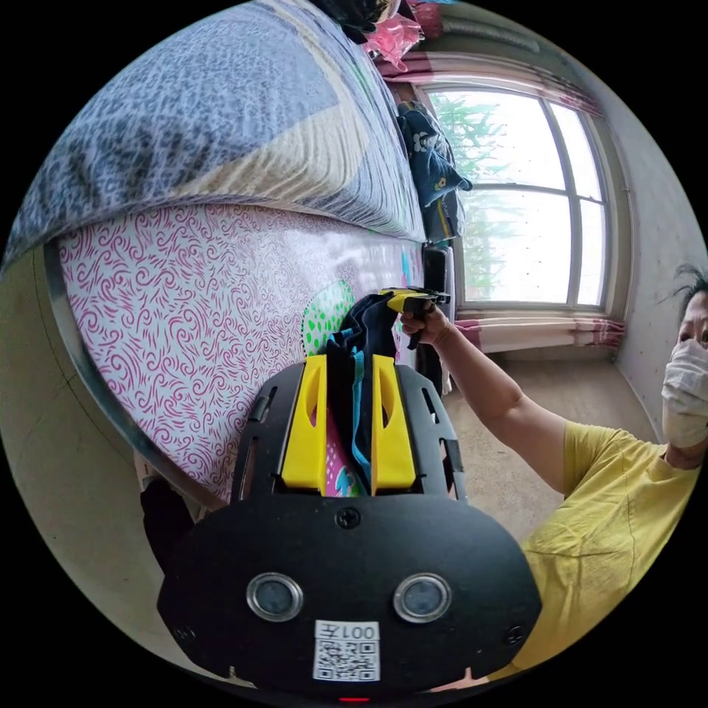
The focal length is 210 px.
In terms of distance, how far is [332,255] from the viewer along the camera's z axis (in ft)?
0.83

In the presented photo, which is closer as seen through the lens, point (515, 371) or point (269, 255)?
point (269, 255)

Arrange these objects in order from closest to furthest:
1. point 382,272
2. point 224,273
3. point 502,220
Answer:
1. point 224,273
2. point 382,272
3. point 502,220

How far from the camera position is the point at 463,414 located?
6.414ft

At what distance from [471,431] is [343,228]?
2059mm

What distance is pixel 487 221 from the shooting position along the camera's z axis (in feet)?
6.03

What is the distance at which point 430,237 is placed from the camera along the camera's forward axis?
1.34 m

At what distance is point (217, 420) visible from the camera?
0.377 ft

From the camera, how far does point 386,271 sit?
521 mm

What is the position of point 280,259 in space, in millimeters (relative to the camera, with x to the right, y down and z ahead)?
(-70, -90, 168)

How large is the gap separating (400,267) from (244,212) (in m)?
0.65

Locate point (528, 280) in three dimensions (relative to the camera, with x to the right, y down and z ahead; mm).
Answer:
(2163, -996, 2003)

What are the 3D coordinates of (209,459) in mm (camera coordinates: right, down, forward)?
(-97, 65, 106)

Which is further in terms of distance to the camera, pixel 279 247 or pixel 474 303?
pixel 474 303

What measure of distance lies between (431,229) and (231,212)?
1568 mm

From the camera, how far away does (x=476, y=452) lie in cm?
158.6

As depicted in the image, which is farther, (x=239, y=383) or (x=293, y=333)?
(x=293, y=333)

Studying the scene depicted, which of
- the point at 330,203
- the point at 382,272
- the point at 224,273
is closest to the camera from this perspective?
the point at 224,273

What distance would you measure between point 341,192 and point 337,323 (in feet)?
0.52

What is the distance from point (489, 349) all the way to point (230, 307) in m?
2.58

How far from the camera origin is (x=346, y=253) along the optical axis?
29.3 cm

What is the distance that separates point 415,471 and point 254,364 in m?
0.13

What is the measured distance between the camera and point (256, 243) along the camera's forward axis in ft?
0.46
